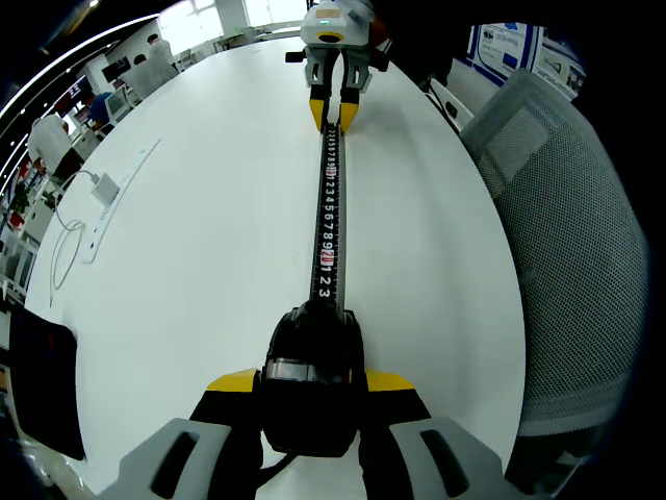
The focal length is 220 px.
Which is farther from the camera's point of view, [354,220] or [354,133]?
[354,133]

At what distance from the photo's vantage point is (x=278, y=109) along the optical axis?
315 mm

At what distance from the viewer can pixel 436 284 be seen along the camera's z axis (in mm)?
176

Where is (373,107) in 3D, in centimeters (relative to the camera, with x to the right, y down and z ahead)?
(9.0, -26.9, 30.3)

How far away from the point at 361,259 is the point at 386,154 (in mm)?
153

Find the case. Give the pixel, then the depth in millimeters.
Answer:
(313, 365), 80 millimeters

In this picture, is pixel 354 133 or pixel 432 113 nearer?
pixel 354 133

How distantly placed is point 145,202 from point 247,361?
28.5 cm

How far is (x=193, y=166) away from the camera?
267mm

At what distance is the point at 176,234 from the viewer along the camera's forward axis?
216mm

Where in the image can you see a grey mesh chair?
(562, 208)

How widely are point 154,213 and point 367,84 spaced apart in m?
0.328

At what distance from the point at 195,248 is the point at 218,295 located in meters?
0.063

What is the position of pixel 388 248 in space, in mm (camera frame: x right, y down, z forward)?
(61, -15, 193)

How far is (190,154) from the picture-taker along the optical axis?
11.12 inches

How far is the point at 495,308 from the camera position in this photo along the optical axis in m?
0.162

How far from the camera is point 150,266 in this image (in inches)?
7.96

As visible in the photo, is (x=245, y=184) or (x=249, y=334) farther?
(x=245, y=184)

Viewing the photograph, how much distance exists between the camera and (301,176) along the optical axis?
23.5 centimetres
